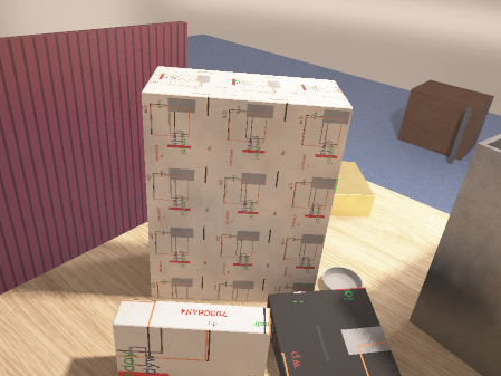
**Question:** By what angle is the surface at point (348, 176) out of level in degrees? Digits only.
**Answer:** 0

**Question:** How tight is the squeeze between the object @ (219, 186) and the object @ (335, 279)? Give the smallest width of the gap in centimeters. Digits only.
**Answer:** 1.8

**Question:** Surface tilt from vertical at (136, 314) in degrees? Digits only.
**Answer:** 90

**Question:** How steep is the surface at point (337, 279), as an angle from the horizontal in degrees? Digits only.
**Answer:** 1

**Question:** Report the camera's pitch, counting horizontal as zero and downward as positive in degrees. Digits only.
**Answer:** 30

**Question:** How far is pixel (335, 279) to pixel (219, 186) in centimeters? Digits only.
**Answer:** 22.9

